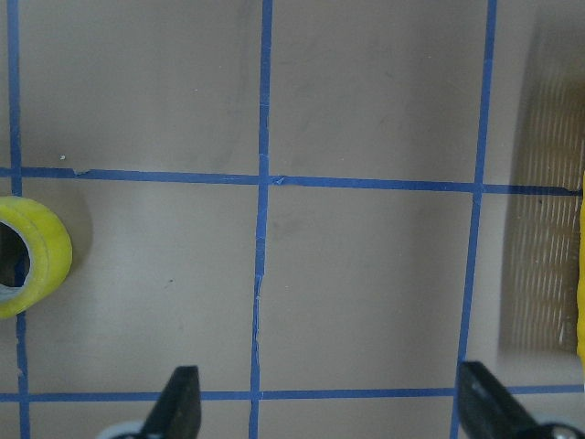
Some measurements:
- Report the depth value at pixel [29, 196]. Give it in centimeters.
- ~42.3 cm
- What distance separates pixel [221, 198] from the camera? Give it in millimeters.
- ~440 mm
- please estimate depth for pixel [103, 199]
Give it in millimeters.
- ~429 mm
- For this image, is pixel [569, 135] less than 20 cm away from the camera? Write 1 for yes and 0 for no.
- 0
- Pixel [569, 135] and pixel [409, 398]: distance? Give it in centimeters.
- ~34.9 cm
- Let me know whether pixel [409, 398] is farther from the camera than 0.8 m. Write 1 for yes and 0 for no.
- 0
